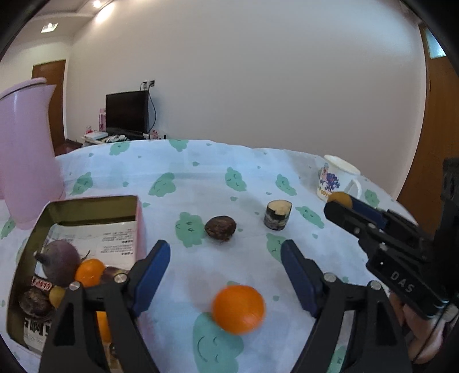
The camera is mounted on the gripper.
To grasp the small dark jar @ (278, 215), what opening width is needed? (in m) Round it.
My estimate is 0.04 m.

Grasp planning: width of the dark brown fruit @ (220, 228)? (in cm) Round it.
I'd put it at 4 cm.

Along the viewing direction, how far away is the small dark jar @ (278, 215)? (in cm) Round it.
About 24 cm.

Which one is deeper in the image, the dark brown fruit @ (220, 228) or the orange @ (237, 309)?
Probably the dark brown fruit.

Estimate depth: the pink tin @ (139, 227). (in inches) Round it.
7 in or so.

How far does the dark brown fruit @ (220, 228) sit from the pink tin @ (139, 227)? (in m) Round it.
Looks like 0.10 m.

